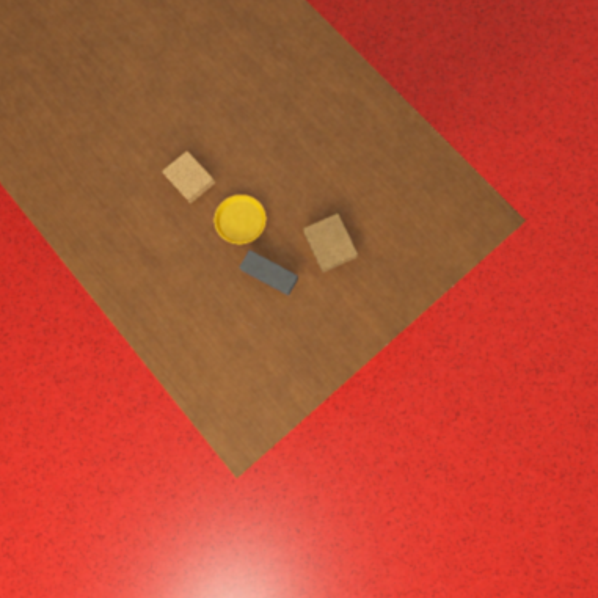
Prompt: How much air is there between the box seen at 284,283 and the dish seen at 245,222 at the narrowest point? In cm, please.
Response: 2.1 centimeters.

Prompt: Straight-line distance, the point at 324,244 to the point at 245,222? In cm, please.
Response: 17.5 centimeters.

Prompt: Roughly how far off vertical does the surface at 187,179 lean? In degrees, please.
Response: 89 degrees.

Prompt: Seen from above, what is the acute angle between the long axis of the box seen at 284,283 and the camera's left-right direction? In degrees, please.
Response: 29 degrees.

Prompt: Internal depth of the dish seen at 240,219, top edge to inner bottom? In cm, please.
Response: 1.3 centimeters.

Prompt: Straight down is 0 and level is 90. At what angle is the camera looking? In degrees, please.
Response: 11 degrees.

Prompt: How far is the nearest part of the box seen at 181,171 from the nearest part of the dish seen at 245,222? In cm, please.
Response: 5.0 centimeters.

